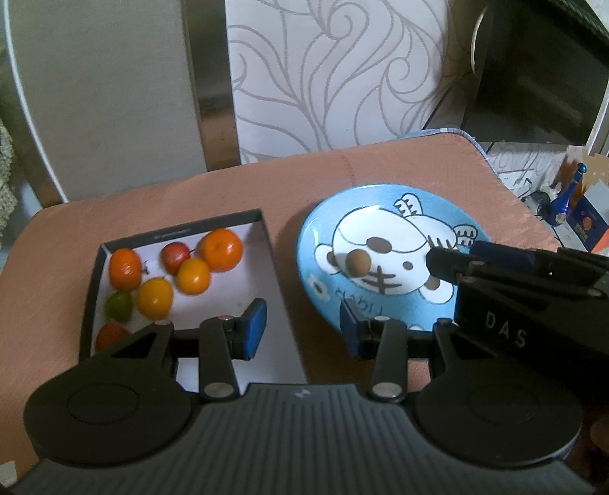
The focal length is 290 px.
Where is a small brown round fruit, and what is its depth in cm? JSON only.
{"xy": [357, 262], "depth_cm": 25.0}
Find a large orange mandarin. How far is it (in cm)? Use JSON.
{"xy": [220, 249], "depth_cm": 24.7}
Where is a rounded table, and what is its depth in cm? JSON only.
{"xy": [212, 198], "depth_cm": 34.6}
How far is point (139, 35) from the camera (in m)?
0.255
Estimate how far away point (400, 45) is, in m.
0.422
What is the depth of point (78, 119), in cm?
29.7
